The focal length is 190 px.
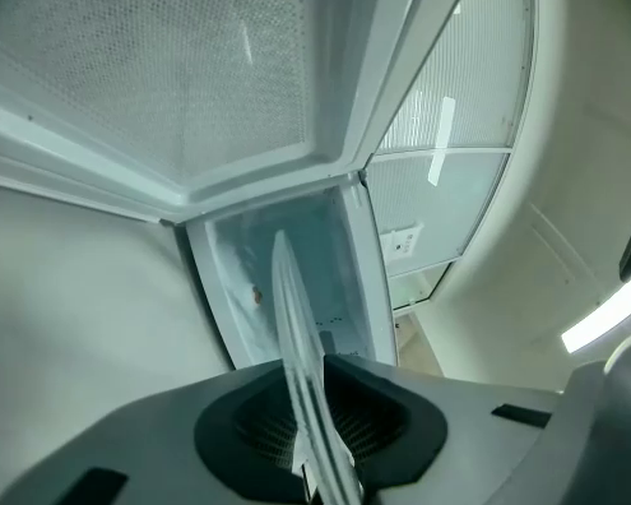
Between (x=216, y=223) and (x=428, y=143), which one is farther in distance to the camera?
(x=428, y=143)

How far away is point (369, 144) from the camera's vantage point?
0.15 metres

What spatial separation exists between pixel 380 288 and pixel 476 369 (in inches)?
104.44

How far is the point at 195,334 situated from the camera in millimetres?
212

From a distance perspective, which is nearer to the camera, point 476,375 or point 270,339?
point 270,339

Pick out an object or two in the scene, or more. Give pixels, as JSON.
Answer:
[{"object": "plate", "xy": [300, 360]}]

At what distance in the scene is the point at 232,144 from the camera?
0.429 ft

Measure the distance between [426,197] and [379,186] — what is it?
1.169 ft

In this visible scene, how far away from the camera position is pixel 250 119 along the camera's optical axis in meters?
0.11

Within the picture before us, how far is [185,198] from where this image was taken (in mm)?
170

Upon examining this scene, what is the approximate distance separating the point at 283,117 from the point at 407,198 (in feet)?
3.65

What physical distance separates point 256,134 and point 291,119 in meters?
0.03

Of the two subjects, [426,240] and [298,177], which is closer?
[298,177]

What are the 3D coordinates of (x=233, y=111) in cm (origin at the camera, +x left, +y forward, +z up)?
(5.1, 10.2, 9.0)

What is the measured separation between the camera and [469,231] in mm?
1415

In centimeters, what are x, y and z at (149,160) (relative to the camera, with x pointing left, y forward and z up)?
(12.0, 10.7, 6.9)

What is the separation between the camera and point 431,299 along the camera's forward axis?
2222 millimetres

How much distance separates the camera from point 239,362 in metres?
0.24
